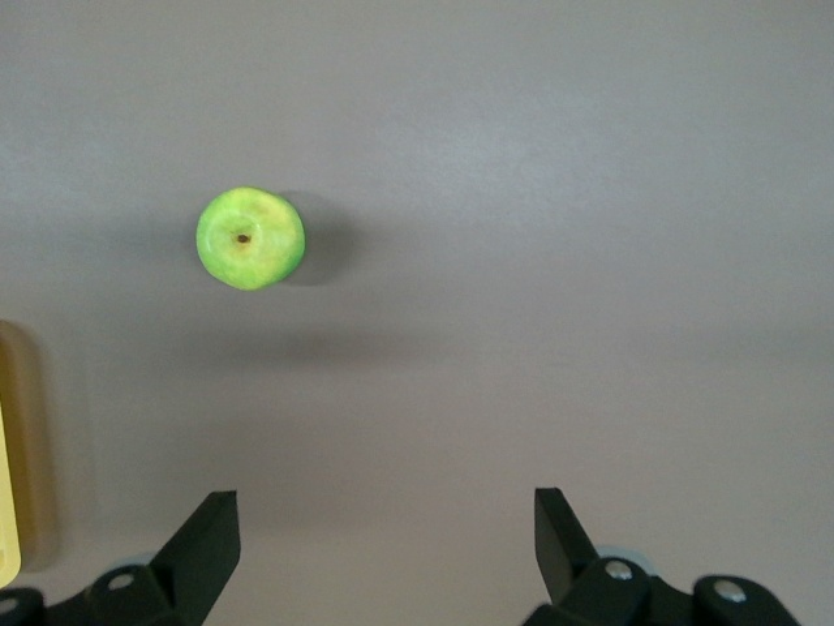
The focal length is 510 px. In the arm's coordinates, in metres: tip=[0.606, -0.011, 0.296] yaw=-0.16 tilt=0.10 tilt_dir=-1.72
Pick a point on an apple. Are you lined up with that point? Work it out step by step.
Apple: pixel (250, 238)
Where the gripper would land: (404, 311)
Offset right in the picture: about -0.112 m
Offset up in the picture: about 0.071 m
Picture right, in the arm's axes = (cos(yaw), sin(yaw)) = (cos(-0.16), sin(-0.16)) = (0.987, -0.159)
Picture up, in the arm's axes = (-sin(yaw), cos(yaw)) = (0.159, 0.987)
Move = offset right * picture right + offset up * picture up = -0.112 * (0.987, -0.159) + 0.071 * (0.159, 0.987) = (-0.099, 0.088) m
Target = tip + move = (0.606, -0.011) + (-0.099, 0.088) = (0.507, 0.077) m
Length of the move = sqrt((-0.099)^2 + 0.088^2) = 0.132 m
Lined up (within 0.02 m)? 0.132 >= 0.02, so no
